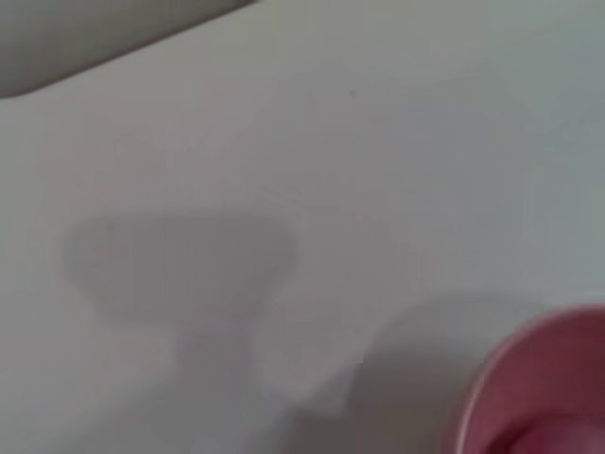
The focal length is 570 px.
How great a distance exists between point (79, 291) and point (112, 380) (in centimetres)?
4.2

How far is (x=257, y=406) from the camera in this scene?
24.0 cm

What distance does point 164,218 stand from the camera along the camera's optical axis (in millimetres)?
271

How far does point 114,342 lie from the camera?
0.245m

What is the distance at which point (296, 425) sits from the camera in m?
0.239

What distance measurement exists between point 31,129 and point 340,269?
165 millimetres

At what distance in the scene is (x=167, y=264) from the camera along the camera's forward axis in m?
0.262

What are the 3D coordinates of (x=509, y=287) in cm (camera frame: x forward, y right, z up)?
(27.4, 10.1, -2.7)

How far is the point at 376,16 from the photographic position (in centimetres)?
33.7

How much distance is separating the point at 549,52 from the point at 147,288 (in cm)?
26.1

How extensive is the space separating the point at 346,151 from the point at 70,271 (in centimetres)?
14.4

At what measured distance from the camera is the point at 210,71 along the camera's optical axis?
0.310 m

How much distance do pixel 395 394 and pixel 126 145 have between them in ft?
0.569

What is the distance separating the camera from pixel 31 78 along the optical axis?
322mm

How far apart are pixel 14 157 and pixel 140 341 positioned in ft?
0.363

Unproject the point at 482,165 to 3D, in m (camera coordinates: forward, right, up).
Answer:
(0.300, 0.097, 0.033)

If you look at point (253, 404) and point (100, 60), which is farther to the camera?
point (100, 60)

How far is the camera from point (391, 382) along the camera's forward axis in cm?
25.0

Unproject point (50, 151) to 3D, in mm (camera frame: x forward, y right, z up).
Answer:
(280, -118, 37)
